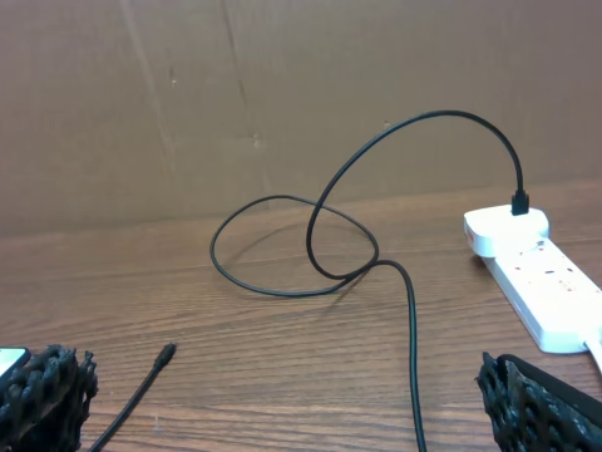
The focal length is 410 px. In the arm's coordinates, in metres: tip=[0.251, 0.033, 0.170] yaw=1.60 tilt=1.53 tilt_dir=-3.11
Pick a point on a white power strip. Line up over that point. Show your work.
White power strip: pixel (575, 319)
Going straight down, the gripper lands: below the image
Error right in the image ≈ 0.185 m
Error up in the image ≈ 0.170 m
Image right, in the arm's axes = (cos(yaw), sin(yaw)) = (cos(1.60), sin(1.60)) = (-0.029, 1.000)
Image up, in the arm's axes = (-sin(yaw), cos(yaw)) = (-1.000, -0.029)
Move = error right × image right + error up × image up = 0.185 × (-0.029, 1.000) + 0.170 × (-1.000, -0.029) = (-0.175, 0.180) m
Target = tip + move = (0.251, 0.033) + (-0.175, 0.180) = (0.076, 0.213) m
Length of the move = √((-0.175)² + 0.180²) = 0.251 m
Lined up before the move (within 0.02 m)? 0.251 ≥ 0.02, so no
